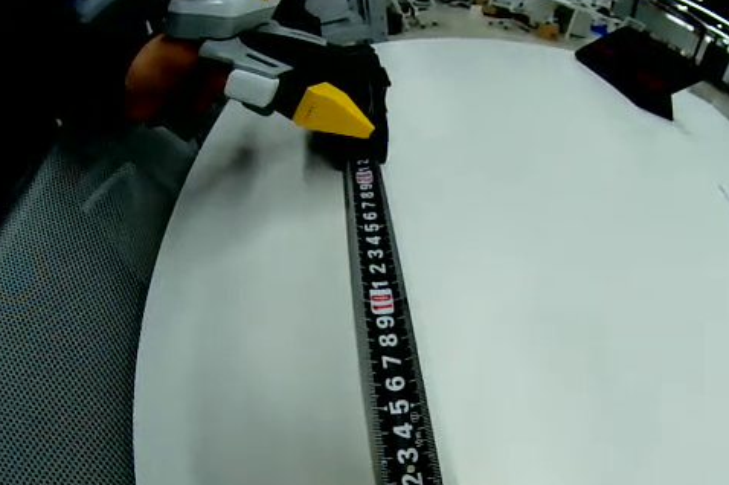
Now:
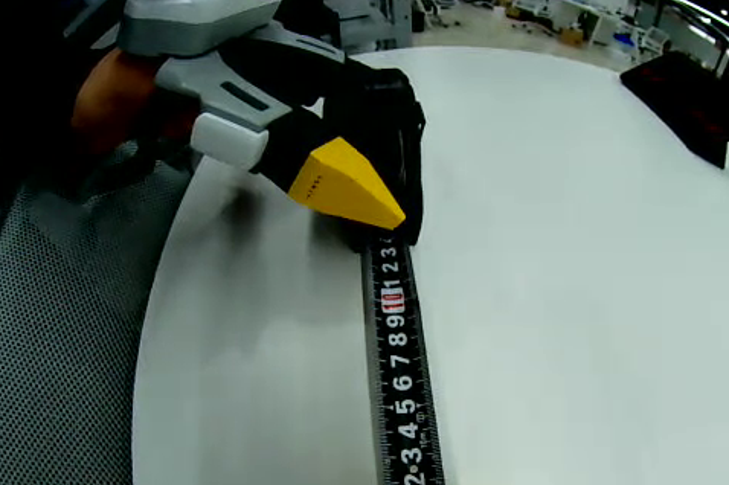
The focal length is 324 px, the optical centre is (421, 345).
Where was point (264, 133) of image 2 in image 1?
[276, 80]
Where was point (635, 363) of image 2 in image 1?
[572, 232]
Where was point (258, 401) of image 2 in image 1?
[259, 272]
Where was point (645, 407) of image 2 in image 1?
[588, 263]
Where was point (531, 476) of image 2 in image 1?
[486, 305]
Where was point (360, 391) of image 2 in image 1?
[341, 252]
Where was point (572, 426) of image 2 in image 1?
[518, 269]
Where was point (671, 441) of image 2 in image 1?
[621, 293]
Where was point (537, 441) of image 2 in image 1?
[488, 279]
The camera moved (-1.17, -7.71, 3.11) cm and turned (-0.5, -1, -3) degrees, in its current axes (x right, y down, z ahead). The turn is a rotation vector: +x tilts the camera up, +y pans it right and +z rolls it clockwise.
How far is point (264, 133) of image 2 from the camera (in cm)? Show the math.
In image 1: (276, 80)
Lens distortion: too large to triangulate
Depth ~ 9.8 cm
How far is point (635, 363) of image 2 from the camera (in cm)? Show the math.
In image 1: (572, 232)
Lens distortion: too large to triangulate
Depth ~ 14.5 cm
